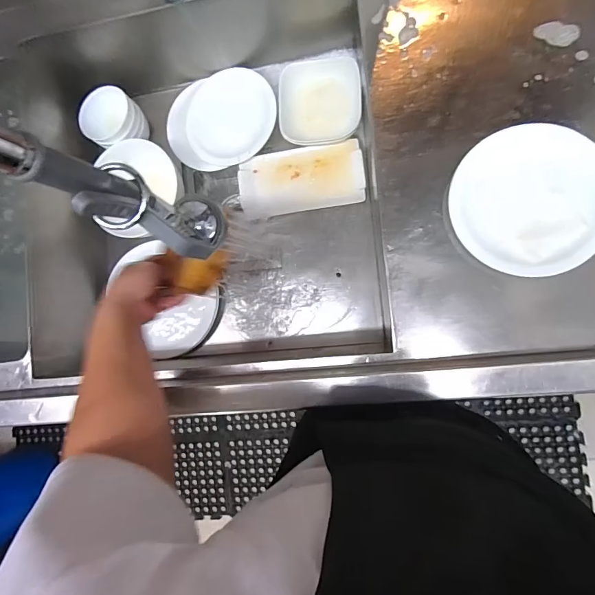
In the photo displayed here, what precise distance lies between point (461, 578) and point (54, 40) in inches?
37.22

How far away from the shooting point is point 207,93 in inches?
29.24

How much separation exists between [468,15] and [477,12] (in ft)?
0.038

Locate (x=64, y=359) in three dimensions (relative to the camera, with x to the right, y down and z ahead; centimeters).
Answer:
(-39.7, 10.6, 65.5)

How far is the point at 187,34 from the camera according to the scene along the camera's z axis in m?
0.695

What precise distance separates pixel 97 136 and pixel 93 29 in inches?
7.12

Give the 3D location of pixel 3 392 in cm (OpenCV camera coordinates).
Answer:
(-46.3, 15.0, 60.7)

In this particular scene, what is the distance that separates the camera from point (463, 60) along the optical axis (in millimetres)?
515

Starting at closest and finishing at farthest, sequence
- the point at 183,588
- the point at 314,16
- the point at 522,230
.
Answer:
the point at 183,588 < the point at 522,230 < the point at 314,16

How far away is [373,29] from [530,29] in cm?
20.5

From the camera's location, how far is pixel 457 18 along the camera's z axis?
1.704 feet

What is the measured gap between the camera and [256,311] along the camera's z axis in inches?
29.50

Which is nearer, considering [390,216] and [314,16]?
[390,216]

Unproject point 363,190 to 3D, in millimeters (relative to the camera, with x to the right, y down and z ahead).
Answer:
(121, -196, 708)

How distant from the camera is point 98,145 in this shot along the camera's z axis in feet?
2.440

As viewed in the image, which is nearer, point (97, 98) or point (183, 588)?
point (183, 588)

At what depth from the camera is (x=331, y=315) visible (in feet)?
2.382

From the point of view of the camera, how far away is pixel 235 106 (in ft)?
2.396

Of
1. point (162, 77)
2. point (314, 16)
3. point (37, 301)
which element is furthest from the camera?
point (162, 77)

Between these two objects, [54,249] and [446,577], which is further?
[54,249]

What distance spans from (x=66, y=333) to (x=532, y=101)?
0.786m

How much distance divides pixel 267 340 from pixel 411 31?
54.0 centimetres

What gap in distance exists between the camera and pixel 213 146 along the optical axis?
0.748 metres
